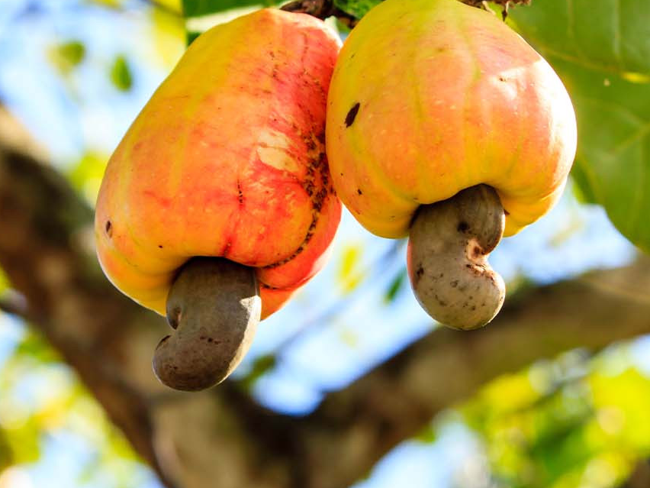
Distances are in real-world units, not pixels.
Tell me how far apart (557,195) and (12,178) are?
201 centimetres

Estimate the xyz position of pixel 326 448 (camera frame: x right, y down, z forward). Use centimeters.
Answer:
(0, 47, 259)

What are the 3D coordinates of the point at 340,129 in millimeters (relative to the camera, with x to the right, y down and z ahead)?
(11, -77, 762)

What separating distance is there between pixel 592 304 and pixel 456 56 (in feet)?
6.49

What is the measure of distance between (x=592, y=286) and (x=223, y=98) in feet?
6.46

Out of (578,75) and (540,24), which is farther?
(578,75)

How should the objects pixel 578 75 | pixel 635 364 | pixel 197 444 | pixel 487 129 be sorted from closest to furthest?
pixel 487 129, pixel 578 75, pixel 197 444, pixel 635 364

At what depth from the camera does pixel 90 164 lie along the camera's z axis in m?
3.63

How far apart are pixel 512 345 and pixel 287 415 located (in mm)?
552

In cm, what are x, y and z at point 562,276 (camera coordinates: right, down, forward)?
(57, 8, 270)

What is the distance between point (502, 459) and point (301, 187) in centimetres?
304

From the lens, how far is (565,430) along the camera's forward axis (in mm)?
3504

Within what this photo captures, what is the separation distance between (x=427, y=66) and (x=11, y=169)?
203cm

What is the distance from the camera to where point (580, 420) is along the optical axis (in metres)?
3.58

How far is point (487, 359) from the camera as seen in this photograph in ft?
8.68

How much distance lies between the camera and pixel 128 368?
249 cm

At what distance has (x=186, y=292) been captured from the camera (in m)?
0.79

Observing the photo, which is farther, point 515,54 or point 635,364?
point 635,364

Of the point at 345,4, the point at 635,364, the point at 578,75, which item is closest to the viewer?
the point at 345,4

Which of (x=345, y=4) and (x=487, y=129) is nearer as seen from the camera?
(x=487, y=129)

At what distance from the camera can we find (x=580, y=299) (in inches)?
104

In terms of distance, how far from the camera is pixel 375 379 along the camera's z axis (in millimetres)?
2701

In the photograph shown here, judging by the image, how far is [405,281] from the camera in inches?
102
